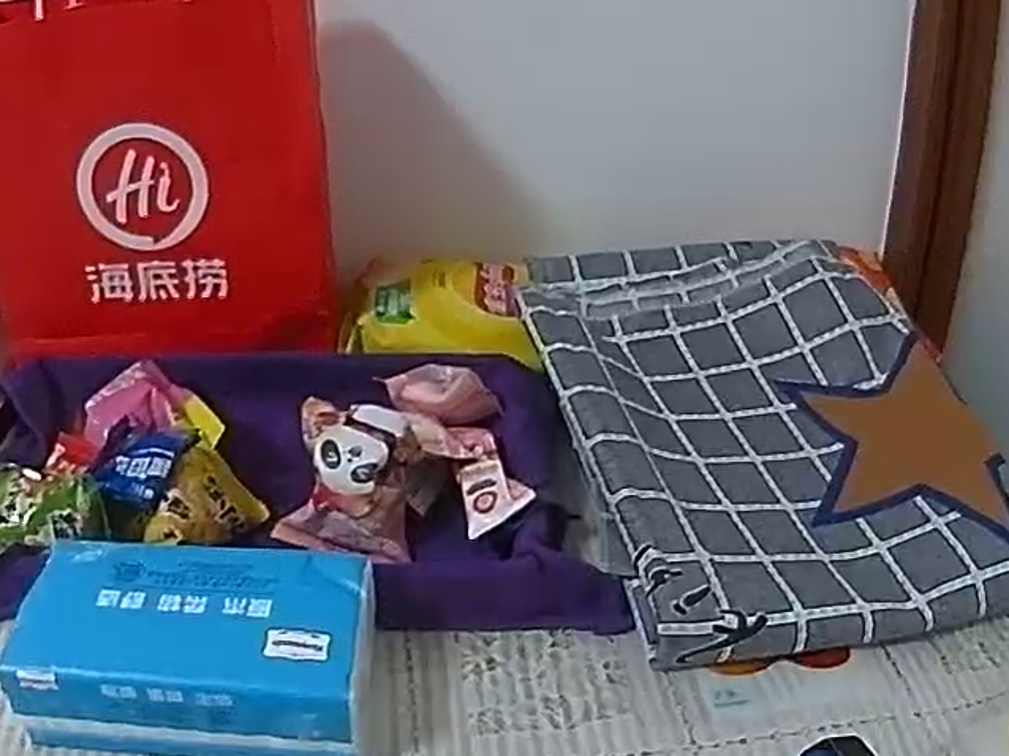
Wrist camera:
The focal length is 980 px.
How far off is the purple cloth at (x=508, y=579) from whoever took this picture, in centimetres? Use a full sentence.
The estimated depth of the purple cloth at (x=508, y=579) from the camera is 46.1 centimetres.
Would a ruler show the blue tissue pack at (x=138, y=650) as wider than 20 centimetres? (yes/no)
No
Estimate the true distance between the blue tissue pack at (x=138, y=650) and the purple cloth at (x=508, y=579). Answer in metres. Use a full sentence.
The real-world distance between the blue tissue pack at (x=138, y=650) and the purple cloth at (x=508, y=579) is approximately 0.178 metres.
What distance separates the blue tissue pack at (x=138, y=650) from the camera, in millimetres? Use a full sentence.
The depth of the blue tissue pack at (x=138, y=650) is 393 millimetres.
